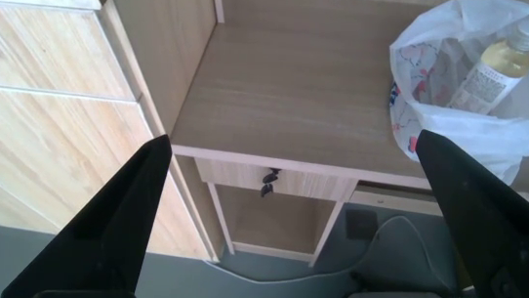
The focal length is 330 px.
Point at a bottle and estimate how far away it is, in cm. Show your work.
Position in the image: (507, 63)
Endpoints: (483, 52), (516, 83)
Apparent size = √((516 − 483)² + (83 − 52)²) = 45 px
Physical size ≈ 6.0 cm
Depth = focal length × physical size / apparent size = 330 × 6.0 / 45 = 44.0 cm
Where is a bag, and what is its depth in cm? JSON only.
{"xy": [436, 49], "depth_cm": 60.7}
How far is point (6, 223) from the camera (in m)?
1.126
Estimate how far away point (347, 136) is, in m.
0.538
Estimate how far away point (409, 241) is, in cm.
116.3
